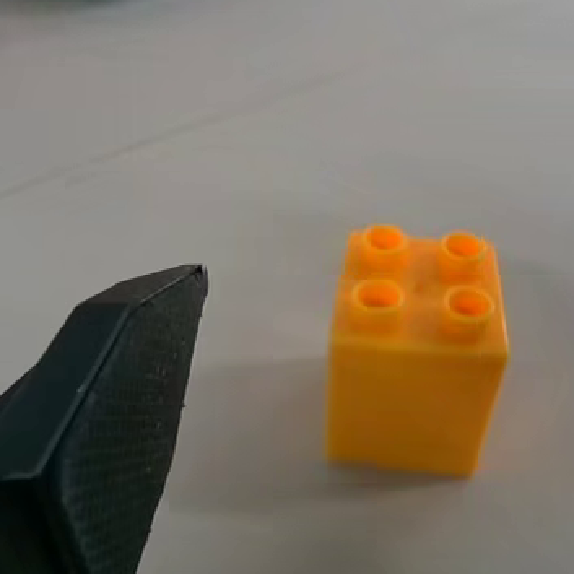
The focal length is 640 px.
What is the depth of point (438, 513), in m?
0.12
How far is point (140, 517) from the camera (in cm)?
7.2
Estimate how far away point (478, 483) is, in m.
0.12
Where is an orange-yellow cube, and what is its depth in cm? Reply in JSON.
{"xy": [418, 330], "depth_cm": 11.4}
